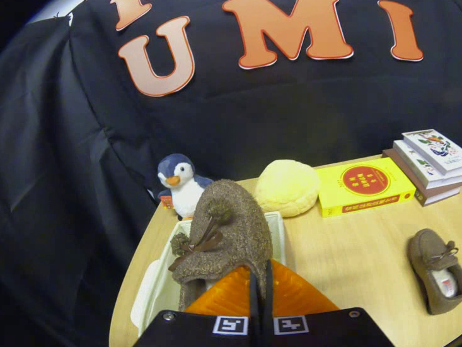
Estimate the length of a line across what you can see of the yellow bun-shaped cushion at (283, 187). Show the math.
True size ≈ 15.5 cm
Endpoints: (257, 179), (317, 197)
Size in pixels = √((317 - 257)² + (197 - 179)²) = 63 px
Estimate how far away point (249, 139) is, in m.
0.715
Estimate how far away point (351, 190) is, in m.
0.496
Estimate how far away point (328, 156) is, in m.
0.735
